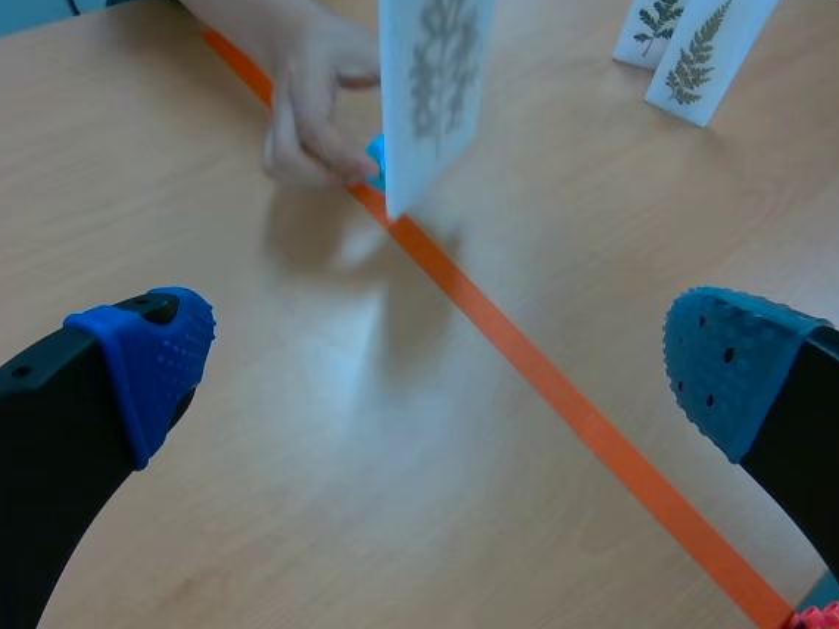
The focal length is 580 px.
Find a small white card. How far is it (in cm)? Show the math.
Position in the image: (733, 2)
Edge pixels: (677, 27), (745, 58)
Apparent span = √((745 − 677)² + (58 − 27)²) = 75 px
Actual span ≈ 5.6 cm
Distance = focal length × actual span ÷ apparent span = 580 × 5.6 ÷ 75 = 43.3 cm
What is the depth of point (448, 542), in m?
0.28
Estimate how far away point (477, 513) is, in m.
0.29
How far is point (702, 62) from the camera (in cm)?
45.1
